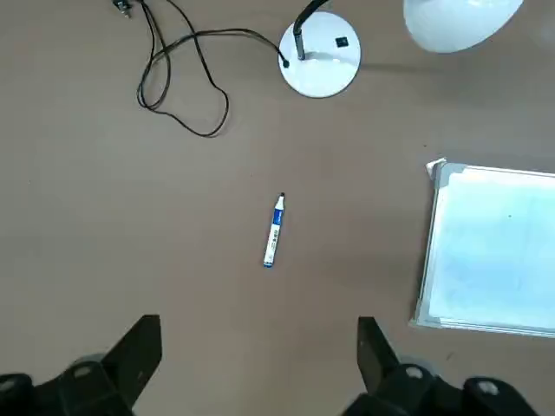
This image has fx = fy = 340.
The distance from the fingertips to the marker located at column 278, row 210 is 17.7 in.
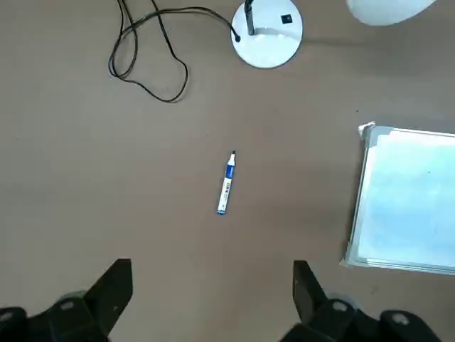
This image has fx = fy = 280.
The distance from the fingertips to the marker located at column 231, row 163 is 16.7 in.
